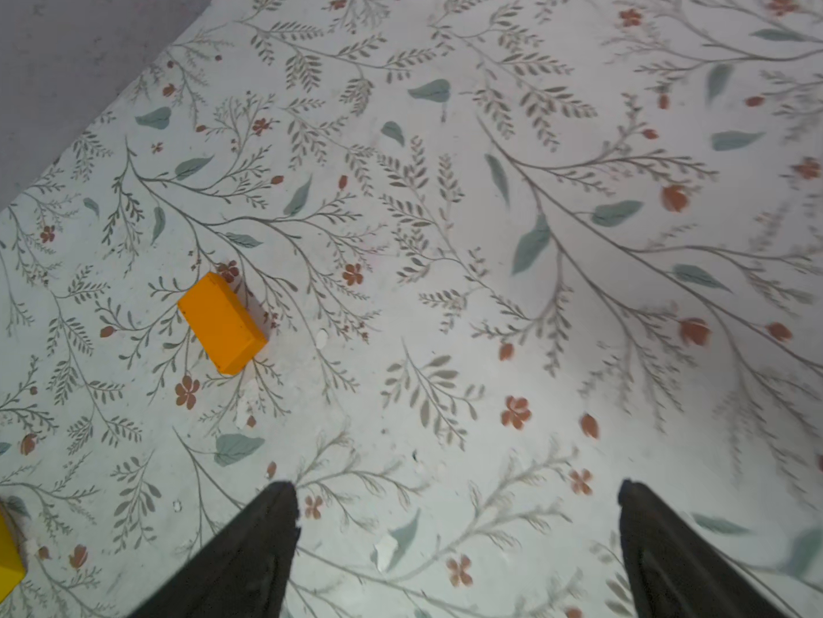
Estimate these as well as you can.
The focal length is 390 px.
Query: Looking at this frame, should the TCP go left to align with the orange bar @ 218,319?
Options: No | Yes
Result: Yes
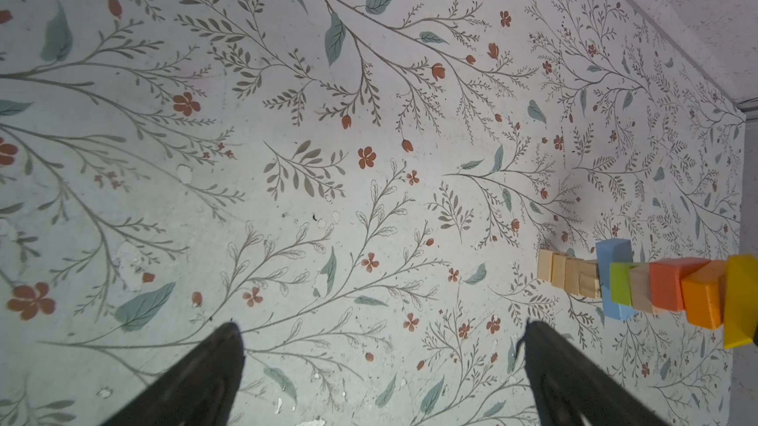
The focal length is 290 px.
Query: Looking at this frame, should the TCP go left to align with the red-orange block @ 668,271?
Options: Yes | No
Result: No
